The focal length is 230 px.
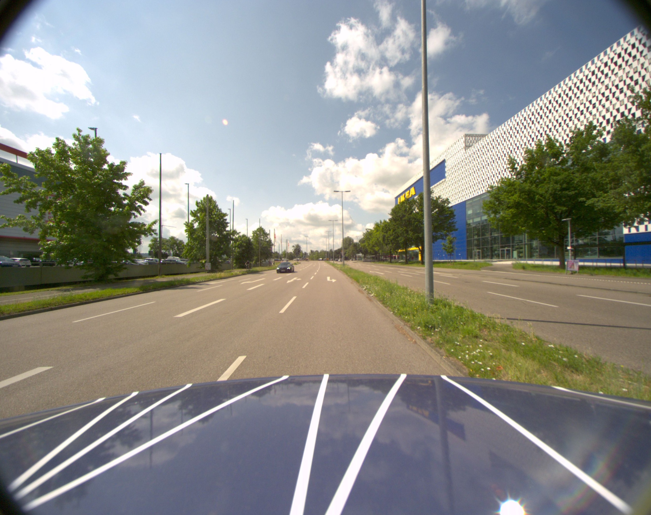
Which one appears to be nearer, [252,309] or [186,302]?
[252,309]

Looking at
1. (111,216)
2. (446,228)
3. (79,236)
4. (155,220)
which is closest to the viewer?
(79,236)

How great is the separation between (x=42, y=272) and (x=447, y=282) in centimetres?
2887

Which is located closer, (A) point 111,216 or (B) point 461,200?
(A) point 111,216

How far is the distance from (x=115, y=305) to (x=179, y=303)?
2631 mm

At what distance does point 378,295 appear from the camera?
8.27m

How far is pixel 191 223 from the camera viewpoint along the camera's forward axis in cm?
3116

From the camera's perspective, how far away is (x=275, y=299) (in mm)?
9760

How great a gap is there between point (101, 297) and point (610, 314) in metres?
18.9

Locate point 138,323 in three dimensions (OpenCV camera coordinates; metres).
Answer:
(-5.43, 1.81, 6.57)

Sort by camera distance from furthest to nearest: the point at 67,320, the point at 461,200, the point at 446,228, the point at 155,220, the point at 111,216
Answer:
1. the point at 461,200
2. the point at 446,228
3. the point at 155,220
4. the point at 111,216
5. the point at 67,320

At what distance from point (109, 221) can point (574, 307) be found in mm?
23448

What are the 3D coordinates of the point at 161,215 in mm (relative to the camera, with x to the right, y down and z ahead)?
(-15180, -4089, 20951)

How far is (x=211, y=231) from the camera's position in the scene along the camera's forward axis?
30559mm

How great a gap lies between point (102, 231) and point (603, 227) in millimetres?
42824

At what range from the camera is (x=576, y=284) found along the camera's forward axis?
44.5 ft

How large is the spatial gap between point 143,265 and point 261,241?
105 ft

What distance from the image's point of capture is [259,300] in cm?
955

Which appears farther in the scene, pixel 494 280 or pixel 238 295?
pixel 494 280

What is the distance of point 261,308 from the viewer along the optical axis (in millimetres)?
8058

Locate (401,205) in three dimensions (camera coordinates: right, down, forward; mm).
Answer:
(17680, -12794, 53823)

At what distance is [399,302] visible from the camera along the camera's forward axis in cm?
644

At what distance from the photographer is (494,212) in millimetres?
27699
